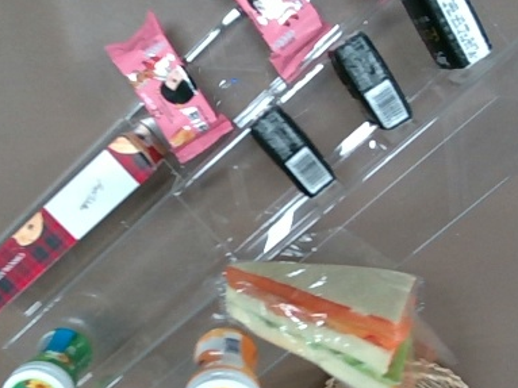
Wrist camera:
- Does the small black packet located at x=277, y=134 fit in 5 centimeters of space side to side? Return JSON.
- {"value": true}
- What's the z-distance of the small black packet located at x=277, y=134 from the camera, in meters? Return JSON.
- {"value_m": 0.383}
